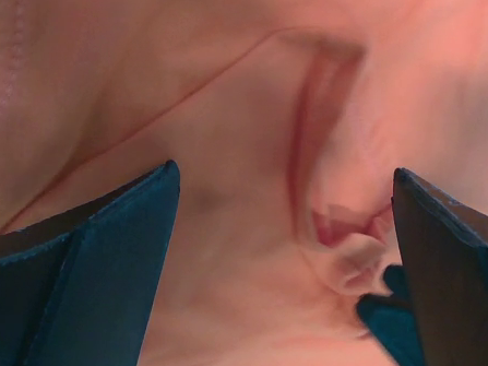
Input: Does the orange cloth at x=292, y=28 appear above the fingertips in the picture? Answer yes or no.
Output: yes
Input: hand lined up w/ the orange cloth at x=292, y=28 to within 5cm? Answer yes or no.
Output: yes
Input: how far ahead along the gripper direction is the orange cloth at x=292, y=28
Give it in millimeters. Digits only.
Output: 51
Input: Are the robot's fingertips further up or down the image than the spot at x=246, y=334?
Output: up
